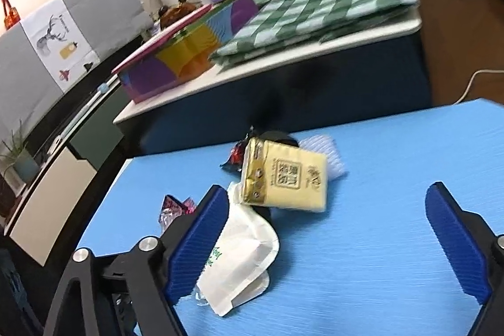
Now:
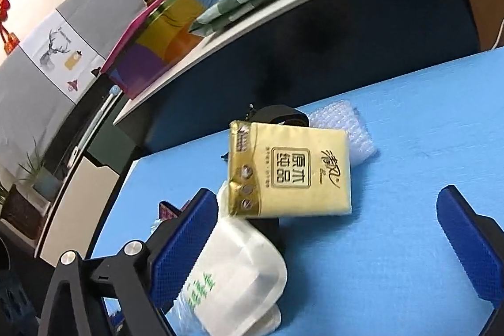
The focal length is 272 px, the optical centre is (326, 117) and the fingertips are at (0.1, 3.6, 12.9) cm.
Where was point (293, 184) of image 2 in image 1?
[288, 186]
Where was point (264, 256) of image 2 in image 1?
[265, 232]
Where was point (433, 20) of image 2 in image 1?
[398, 82]
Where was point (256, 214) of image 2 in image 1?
[261, 203]
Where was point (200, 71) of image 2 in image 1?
[211, 93]
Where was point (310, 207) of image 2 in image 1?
[298, 203]
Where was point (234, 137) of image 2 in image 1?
[252, 149]
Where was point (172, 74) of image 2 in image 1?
[185, 91]
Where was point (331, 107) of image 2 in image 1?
[316, 137]
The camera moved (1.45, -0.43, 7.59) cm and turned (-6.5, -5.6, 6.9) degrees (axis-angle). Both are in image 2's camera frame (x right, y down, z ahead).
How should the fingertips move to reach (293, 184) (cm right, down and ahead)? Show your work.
Match in image 1: (288, 186)
Lens distortion: small
Corrected for the turn = (288, 186) rotated by (6.5, 5.6, -6.9) degrees = (322, 156)
Shift in x = 322 - 293 = 29 px
Pixels from centre = 322 - 326 = -4 px
Depth = (focal length · move right - pixels from centre · move ahead) / shift = (272 · 1.45 - (-4) · 7.59) / 29 = (394.4 - (-30.36)) / 29 = 424.76 / 29 = 14.6 cm
Right of the camera = (x - centre x) · depth / focal length = (293 - 326) · 14.6 / 272 = -1.8 cm
Down from the camera = (y - centre y) · depth / focal length = (184 - 117) · 14.6 / 272 = 3.6 cm
From the fingertips = (right, down, depth) - fingertips = (-1.8, 3.6, 14.6) - (0.1, 3.6, 12.9) = (-1.9, 0.0, 1.7) cm
If I closed now, would that point be between the fingertips? no
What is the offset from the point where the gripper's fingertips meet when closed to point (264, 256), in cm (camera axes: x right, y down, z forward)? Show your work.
Match in image 1: (265, 232)
Lens distortion: significant, but it mostly cancels in the depth
Corrected for the turn = (265, 232) rotated by (6.5, 5.6, -6.9) degrees = (306, 200)
Shift in y = 200 - 256 = -56 px
Pixels from centre = 200 - 117 = 83 px
Depth = (focal length · move down - pixels from centre · move ahead) / shift = (272 · (-0.43) - 83 · 7.59) / (-56) = (-116.96 - 629.97) / (-56) = -746.93 / (-56) = 13.3 cm
Right of the camera ≈ -3.4 cm
Down from the camera ≈ 7.7 cm
From the fingertips = (right, down, depth) - fingertips = (-3.4, 7.7, 13.3) - (0.1, 3.6, 12.9) = (-3.5, 4.1, 0.4) cm
If I closed now, would that point be between the fingertips? no
